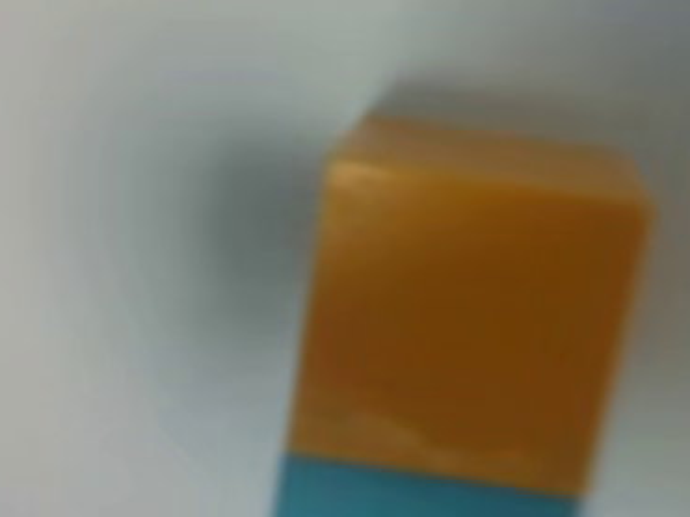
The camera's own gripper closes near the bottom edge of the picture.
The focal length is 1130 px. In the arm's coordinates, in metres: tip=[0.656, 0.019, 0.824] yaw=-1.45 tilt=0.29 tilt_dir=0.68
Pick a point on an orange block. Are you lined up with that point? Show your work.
Orange block: at (439, 382)
Spot straight below the gripper: (445, 419)
Gap right in the image ≈ -0.001 m
Gap up in the image ≈ 0.004 m
Image right, in the arm's axes = (cos(yaw), sin(yaw)) = (cos(-1.45), sin(-1.45)) = (0.121, -0.993)
Image up, in the arm's axes = (-sin(yaw), cos(yaw)) = (0.993, 0.121)
Move = gap right * image right + gap up * image up = -0.001 * (0.121, -0.993) + 0.004 * (0.993, 0.121) = (0.004, 0.001) m
Goal = tip + move = (0.656, 0.019) + (0.004, 0.001) = (0.660, 0.020) m
Length of the move = sqrt(0.004^2 + 0.001^2) = 0.004 m
Lined up (within 0.02 m)? 0.004 < 0.02, so yes
